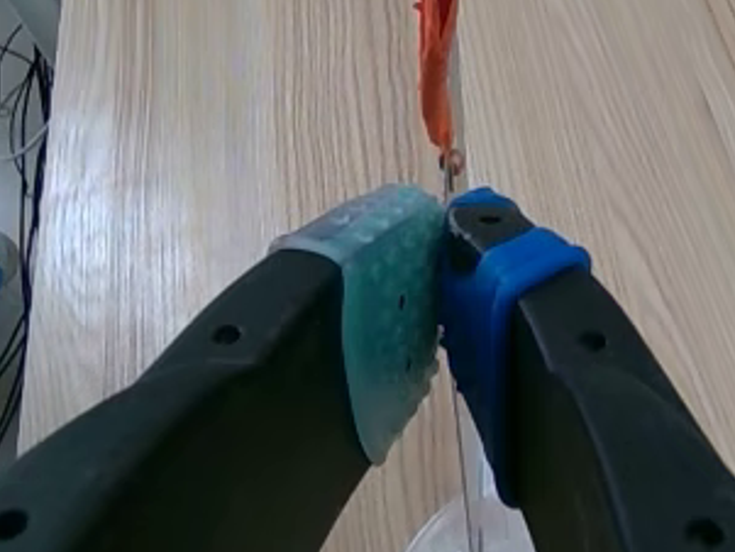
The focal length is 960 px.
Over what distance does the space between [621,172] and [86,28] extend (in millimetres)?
316

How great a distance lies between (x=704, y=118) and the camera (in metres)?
0.464

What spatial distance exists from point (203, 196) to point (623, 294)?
21.3cm

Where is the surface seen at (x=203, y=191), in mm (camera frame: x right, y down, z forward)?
(-80, -43, 495)

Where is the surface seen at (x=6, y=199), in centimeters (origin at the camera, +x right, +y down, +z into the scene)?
(-52.9, -11.8, 151.7)

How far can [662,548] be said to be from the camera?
0.064m

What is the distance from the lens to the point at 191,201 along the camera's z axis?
49.4 cm

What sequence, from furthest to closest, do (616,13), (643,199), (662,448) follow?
1. (616,13)
2. (643,199)
3. (662,448)

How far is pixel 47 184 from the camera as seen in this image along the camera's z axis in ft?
1.688

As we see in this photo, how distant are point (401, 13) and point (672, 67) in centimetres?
15.4

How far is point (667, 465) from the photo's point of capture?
0.233 ft

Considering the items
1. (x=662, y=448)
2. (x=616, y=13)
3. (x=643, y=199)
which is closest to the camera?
(x=662, y=448)

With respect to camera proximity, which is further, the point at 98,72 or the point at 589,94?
the point at 98,72

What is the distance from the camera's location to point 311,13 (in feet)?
1.781

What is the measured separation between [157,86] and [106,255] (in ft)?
0.343

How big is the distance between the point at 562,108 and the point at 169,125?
206 millimetres

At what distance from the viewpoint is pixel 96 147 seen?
52.3 centimetres

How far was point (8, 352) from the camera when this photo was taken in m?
1.371

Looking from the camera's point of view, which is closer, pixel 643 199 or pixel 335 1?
pixel 643 199

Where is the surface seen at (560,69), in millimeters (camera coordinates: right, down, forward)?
(102, -110, 495)

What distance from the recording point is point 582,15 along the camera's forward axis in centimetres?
51.1

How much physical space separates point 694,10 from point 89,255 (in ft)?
1.114

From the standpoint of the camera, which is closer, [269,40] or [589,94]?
[589,94]
